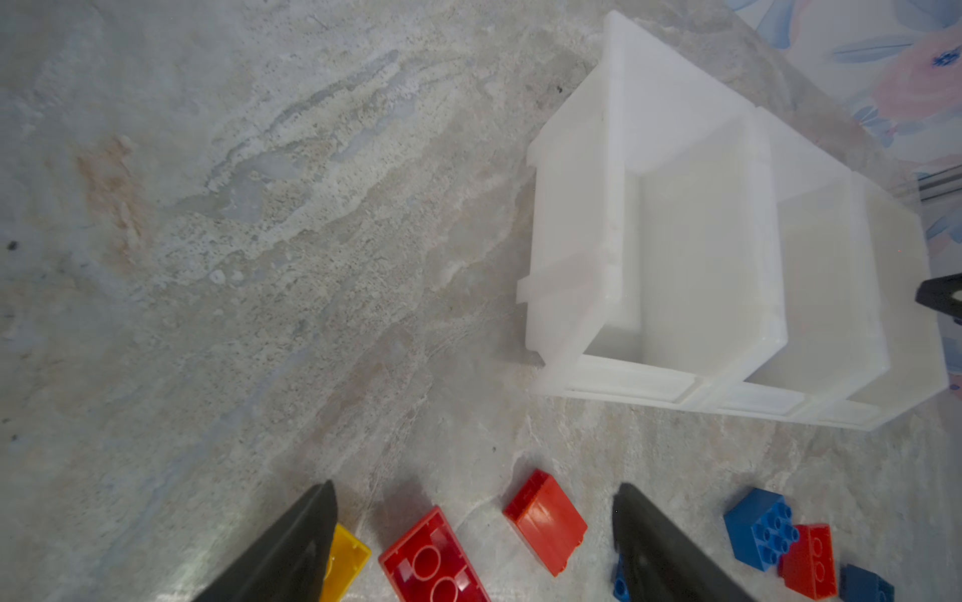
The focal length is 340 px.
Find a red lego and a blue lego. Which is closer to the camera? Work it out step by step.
Red lego: pixel (542, 515), depth ≈ 18.5 cm
Blue lego: pixel (763, 534), depth ≈ 24.1 cm
Comparison: 18.5 < 24.1
Closer to the camera: red lego
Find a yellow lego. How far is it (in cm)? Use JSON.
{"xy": [348, 553], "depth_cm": 14.2}
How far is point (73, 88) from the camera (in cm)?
14.4
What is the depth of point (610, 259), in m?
0.146
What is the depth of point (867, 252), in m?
0.247
